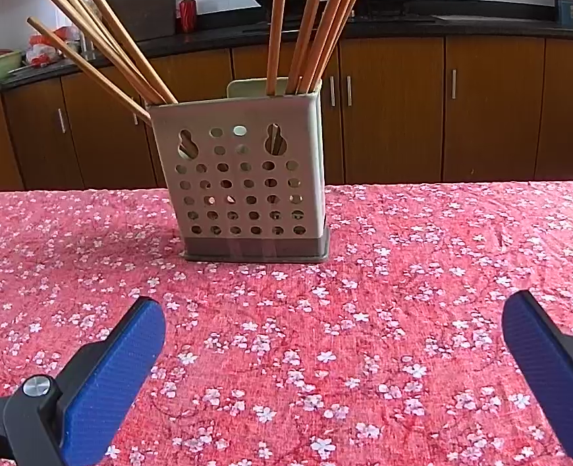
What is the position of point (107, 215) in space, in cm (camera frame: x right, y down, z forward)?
(-21.7, -1.6, 45.9)

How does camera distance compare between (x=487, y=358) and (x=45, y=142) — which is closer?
(x=487, y=358)

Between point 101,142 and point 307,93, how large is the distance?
152.1 cm

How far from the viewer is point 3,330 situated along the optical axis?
0.934 ft

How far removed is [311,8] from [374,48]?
1.195 m

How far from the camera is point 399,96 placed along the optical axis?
1.342 meters

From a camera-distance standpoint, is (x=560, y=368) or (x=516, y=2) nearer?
(x=560, y=368)

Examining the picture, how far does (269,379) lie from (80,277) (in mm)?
221

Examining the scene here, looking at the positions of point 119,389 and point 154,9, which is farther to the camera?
point 154,9

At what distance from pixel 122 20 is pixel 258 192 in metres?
1.922

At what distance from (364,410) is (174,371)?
122 mm

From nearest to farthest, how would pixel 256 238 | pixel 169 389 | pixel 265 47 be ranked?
pixel 169 389
pixel 256 238
pixel 265 47

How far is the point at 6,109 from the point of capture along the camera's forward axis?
59.36 inches

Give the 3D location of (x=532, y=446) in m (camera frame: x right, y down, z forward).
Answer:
(0.124, 0.119, 0.166)

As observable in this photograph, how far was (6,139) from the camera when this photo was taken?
61.02 inches

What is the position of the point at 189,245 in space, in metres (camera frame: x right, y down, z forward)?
(-0.088, 0.012, 0.360)

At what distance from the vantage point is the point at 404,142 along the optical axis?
1433mm

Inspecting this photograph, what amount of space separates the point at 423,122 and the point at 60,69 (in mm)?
1478

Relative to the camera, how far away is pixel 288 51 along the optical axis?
130.5 cm

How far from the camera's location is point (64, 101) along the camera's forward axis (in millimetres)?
1463

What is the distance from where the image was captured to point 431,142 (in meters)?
1.422

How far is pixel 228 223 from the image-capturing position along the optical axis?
0.339m

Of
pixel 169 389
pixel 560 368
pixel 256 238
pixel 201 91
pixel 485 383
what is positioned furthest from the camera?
pixel 201 91
